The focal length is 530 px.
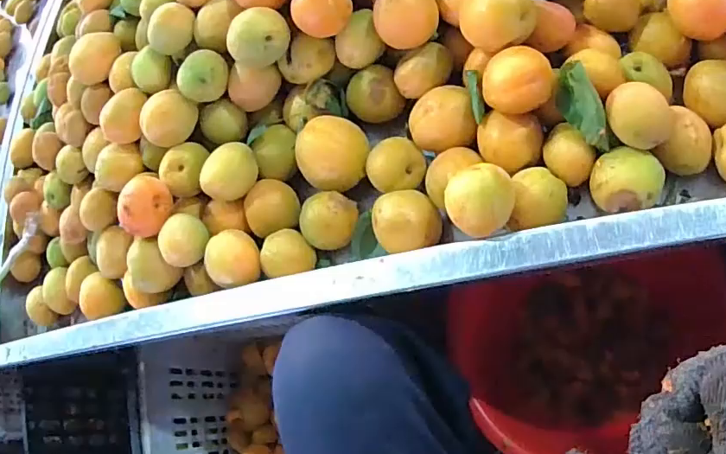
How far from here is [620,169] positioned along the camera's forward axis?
0.321 m

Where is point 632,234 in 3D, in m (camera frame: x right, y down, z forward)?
(0.165, 0.002, 0.299)

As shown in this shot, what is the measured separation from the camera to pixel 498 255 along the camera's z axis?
329 millimetres

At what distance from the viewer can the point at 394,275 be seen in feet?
1.151

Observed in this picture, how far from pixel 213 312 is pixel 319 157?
0.144 meters

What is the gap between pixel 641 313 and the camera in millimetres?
670

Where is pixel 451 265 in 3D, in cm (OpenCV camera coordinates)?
(5.7, 2.5, 33.9)

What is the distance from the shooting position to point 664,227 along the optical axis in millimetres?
293

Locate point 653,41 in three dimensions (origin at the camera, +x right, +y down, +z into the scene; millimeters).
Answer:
(209, -150, 345)

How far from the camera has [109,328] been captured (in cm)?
47.0

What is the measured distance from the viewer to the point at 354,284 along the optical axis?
0.359m

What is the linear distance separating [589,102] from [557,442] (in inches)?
15.49

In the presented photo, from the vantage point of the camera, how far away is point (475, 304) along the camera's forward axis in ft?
1.865

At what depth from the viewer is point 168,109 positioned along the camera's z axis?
42.1 centimetres
